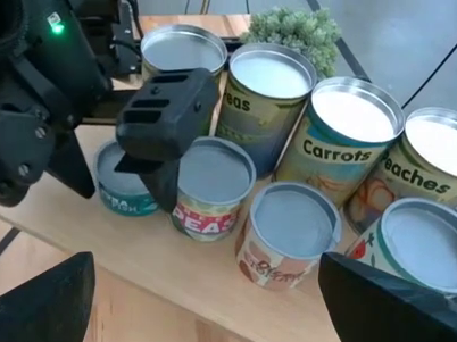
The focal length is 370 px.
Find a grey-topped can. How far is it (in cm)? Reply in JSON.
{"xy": [422, 243], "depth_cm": 22.9}
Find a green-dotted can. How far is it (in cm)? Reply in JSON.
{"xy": [217, 175], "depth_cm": 27.4}
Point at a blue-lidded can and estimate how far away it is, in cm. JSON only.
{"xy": [126, 198], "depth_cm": 29.1}
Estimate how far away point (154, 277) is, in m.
0.283
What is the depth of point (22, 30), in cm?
16.1
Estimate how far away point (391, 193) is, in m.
0.272
